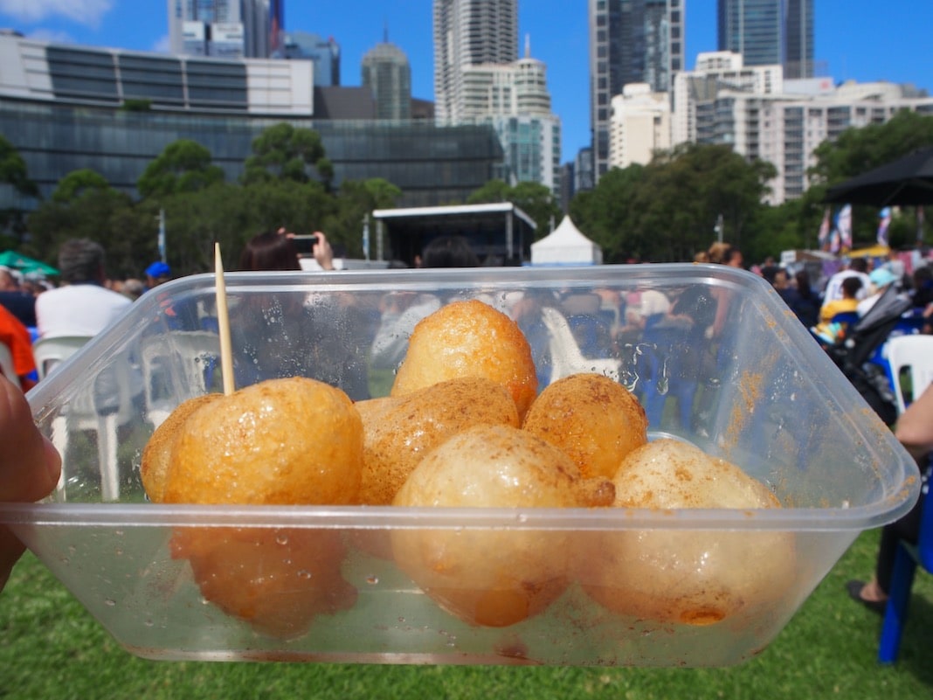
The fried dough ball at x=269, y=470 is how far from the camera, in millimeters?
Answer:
175 mm
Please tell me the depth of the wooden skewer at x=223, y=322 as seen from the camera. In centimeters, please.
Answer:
21.3 cm
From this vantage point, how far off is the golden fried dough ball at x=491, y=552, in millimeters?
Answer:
156 mm
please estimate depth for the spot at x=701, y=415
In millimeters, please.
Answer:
260 mm
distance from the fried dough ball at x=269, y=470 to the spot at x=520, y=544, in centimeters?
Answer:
5.0 cm
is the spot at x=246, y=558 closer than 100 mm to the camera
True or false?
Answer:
false
